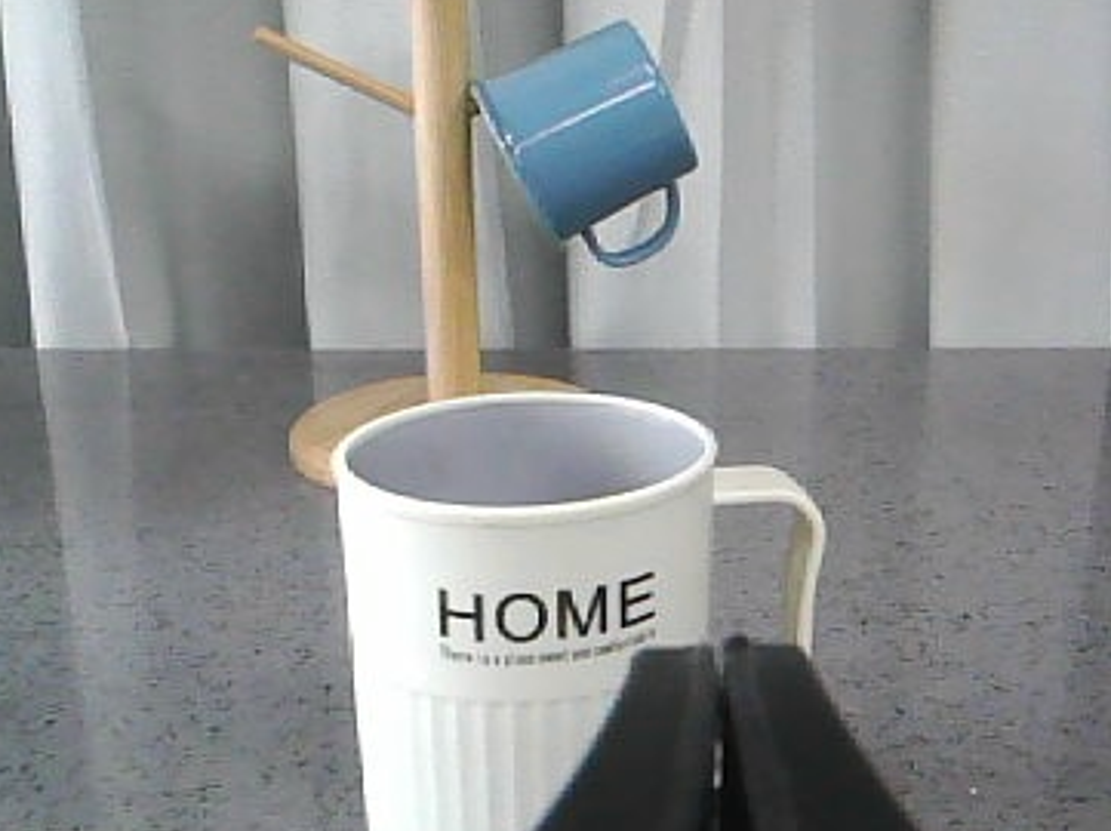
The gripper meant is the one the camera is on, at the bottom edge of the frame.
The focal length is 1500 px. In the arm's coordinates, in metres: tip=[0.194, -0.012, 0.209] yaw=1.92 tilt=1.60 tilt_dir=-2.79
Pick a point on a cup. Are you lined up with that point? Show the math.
Cup: at (533, 626)
Going straight down, the gripper lands: below the picture
Offset right in the picture ≈ -0.042 m
Offset up in the picture ≈ 0.163 m
Picture right, in the arm's axes = (cos(yaw), sin(yaw)) = (cos(1.92), sin(1.92)) = (-0.342, 0.940)
Picture up, in the arm's axes = (-sin(yaw), cos(yaw)) = (-0.940, -0.342)
Move = offset right × picture right + offset up × picture up = -0.042 × (-0.342, 0.940) + 0.163 × (-0.940, -0.342) = (-0.139, -0.095) m
New position = tip + move = (0.194, -0.012) + (-0.139, -0.095) = (0.055, -0.107) m
Distance to move = √((-0.139)² + (-0.095)²) = 0.168 m
Lined up (within 0.02 m)? 0.168 ≥ 0.02, so no
